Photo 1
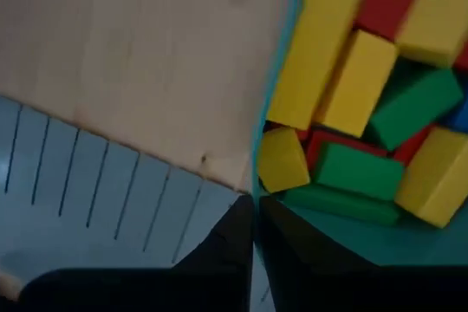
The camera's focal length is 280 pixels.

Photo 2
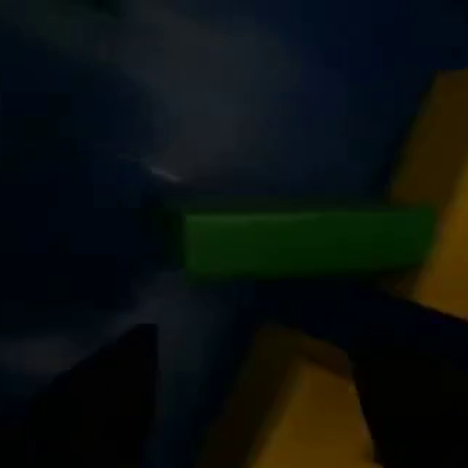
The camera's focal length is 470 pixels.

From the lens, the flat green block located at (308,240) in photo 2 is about ten centimetres away.
